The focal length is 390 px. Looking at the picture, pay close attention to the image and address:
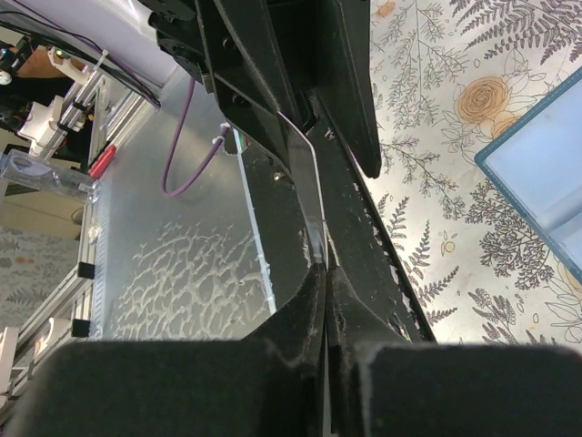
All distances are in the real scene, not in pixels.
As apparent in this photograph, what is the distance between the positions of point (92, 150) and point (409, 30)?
86.0 cm

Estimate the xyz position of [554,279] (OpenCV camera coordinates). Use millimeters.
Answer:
(154, 35, 214)

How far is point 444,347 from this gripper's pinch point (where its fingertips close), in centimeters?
11.7

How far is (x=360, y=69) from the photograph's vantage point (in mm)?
169

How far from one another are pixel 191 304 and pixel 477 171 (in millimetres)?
343

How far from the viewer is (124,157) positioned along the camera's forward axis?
796 millimetres

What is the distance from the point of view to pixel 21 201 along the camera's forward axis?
7.779ft

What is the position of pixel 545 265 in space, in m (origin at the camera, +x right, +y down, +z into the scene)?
(0.152, 0.028, 0.220)

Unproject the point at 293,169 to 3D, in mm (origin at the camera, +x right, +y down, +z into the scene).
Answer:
(1, -21, 173)

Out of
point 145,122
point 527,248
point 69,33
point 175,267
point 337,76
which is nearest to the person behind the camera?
point 337,76

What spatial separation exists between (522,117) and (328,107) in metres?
0.146

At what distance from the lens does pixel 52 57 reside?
1.132 metres

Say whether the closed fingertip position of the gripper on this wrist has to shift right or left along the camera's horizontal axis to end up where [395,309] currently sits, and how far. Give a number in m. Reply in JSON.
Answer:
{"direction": "right", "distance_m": 0.062}

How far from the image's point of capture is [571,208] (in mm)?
210

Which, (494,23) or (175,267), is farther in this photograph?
(175,267)

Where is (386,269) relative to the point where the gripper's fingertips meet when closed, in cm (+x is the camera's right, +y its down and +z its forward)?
(6.0, 2.0, 14.8)

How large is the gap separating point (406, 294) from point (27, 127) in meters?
1.324

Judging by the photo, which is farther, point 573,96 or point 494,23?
point 494,23

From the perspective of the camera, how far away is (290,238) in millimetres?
382

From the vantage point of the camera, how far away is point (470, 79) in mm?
298

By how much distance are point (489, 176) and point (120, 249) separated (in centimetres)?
58.2

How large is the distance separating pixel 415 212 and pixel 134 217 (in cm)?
51.0

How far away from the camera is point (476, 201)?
10.36 inches

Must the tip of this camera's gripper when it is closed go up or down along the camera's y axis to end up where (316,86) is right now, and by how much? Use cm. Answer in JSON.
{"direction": "up", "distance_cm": 9.3}

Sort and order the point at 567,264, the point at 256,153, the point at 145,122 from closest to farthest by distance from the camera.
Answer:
the point at 567,264
the point at 256,153
the point at 145,122

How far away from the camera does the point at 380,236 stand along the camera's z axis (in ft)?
1.025

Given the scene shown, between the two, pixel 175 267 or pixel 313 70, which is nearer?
pixel 313 70
